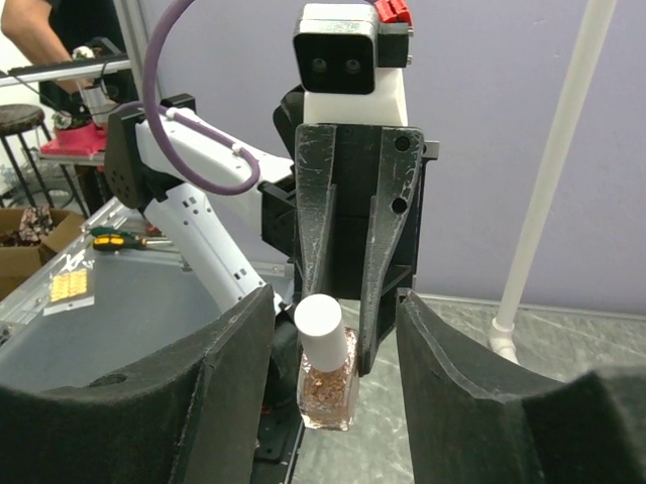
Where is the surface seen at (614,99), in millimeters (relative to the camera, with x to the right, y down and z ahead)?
(409, -201, 586)

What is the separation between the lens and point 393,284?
0.693 feet

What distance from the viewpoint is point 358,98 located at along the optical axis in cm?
23.9

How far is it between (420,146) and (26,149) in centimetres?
265.5

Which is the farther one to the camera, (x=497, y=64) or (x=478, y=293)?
(x=478, y=293)

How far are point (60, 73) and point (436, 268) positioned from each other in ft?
2.52

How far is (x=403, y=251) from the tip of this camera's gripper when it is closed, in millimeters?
82

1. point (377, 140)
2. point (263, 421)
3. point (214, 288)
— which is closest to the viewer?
point (377, 140)

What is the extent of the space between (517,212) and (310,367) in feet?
2.12

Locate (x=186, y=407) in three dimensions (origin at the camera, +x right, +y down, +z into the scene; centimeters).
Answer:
(-2.2, 2.7, 7.3)

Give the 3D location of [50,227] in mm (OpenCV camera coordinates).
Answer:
(-891, -48, 1483)

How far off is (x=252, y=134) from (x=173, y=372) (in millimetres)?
686

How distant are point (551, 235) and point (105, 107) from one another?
0.86m

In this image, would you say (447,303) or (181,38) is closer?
(181,38)

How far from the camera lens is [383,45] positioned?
224 mm

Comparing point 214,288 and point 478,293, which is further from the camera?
point 478,293

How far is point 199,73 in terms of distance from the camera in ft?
2.27

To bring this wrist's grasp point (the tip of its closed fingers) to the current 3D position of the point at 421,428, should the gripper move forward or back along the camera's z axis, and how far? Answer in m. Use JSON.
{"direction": "back", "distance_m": 0.059}

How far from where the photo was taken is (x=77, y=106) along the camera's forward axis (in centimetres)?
130.0

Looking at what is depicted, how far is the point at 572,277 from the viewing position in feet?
2.50

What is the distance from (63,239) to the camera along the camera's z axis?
4.605 ft

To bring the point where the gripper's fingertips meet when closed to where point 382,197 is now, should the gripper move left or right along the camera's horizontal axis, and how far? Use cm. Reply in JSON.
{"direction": "right", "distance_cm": 2.6}

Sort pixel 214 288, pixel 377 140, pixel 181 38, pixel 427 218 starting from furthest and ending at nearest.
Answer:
pixel 427 218 > pixel 181 38 > pixel 214 288 > pixel 377 140

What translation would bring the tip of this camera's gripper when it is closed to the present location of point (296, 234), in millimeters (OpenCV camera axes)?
(-17, -22, 79)

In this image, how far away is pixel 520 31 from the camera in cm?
56.6

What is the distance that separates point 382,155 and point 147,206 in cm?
37.7

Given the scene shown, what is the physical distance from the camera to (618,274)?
73.9 cm
